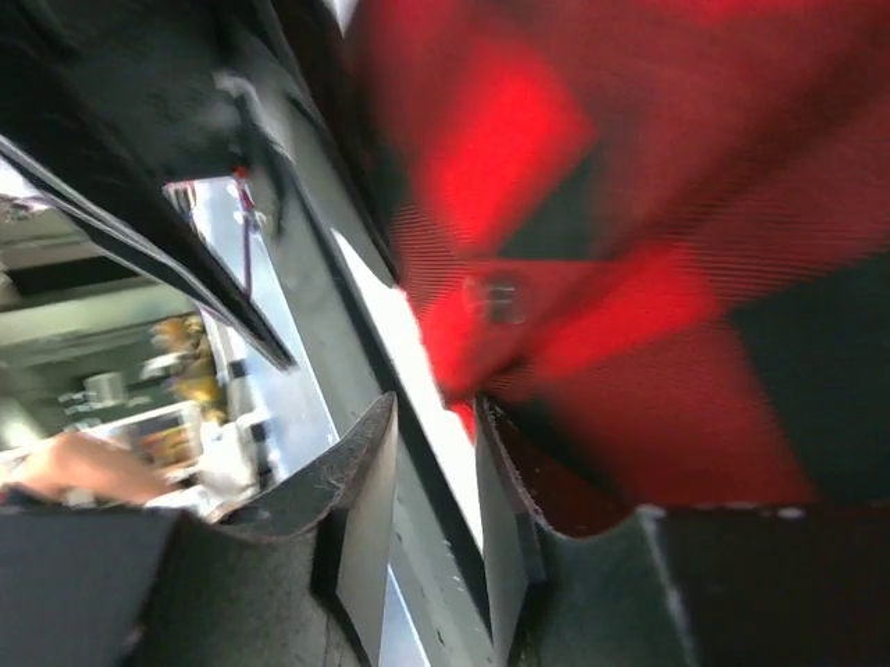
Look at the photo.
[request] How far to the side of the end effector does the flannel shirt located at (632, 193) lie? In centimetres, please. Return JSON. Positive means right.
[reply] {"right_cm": 3.3}
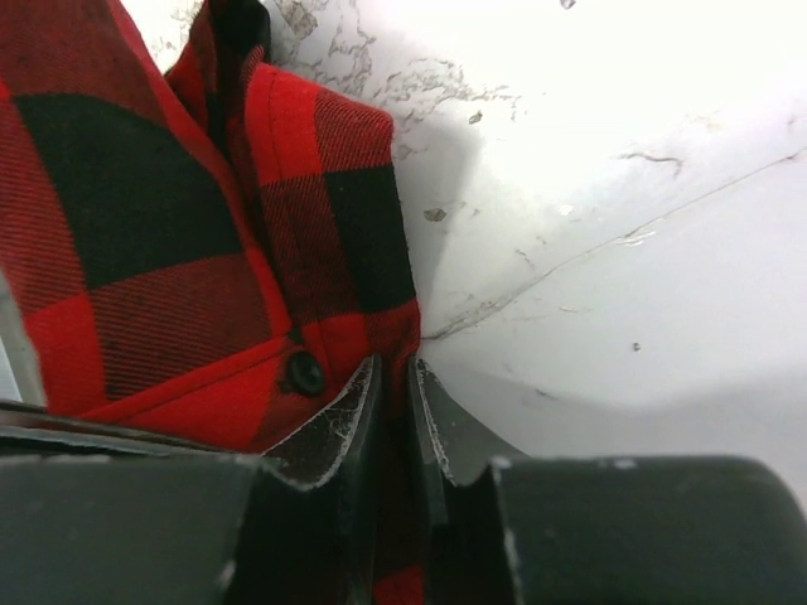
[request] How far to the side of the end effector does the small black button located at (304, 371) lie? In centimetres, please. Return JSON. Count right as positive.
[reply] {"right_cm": -2.4}
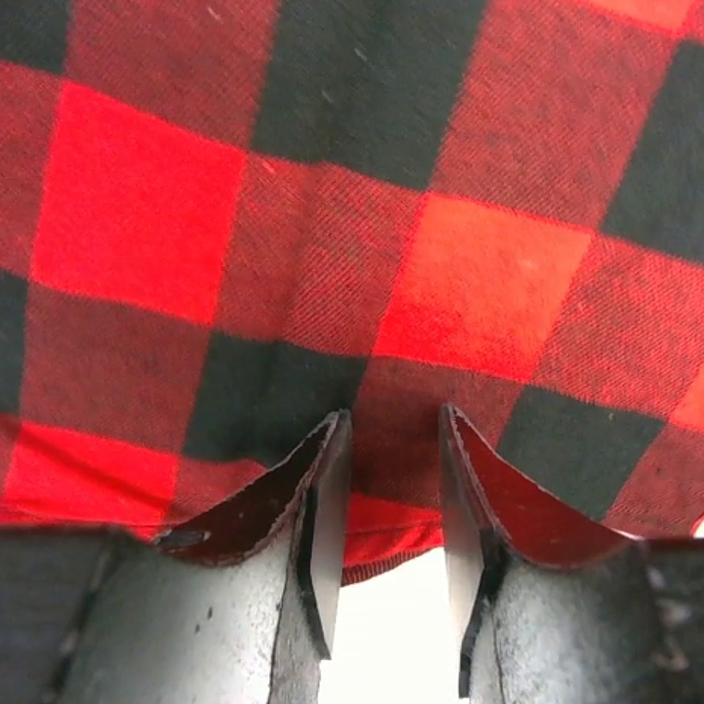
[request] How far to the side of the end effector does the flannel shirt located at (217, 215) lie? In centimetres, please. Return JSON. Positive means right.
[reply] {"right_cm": -3.6}
